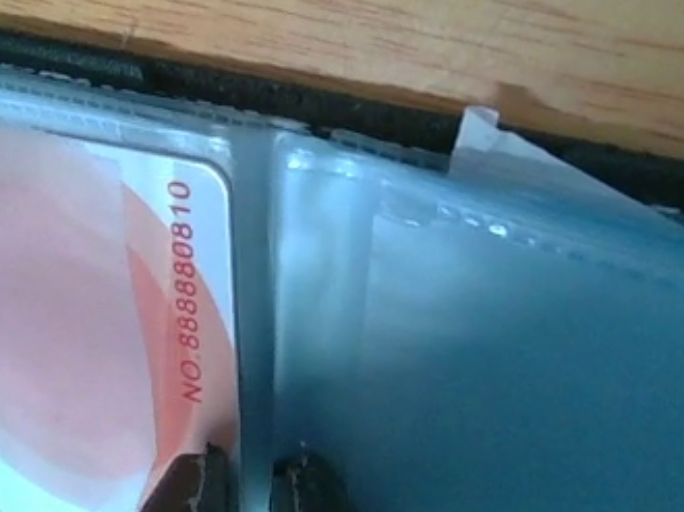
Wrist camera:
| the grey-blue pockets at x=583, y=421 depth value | 7.2 cm. |
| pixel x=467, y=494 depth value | 8.0 cm. |
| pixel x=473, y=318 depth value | 7.3 cm. |
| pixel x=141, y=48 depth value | 8.6 cm. |
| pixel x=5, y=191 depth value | 9.2 cm. |
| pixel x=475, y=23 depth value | 7.0 cm. |
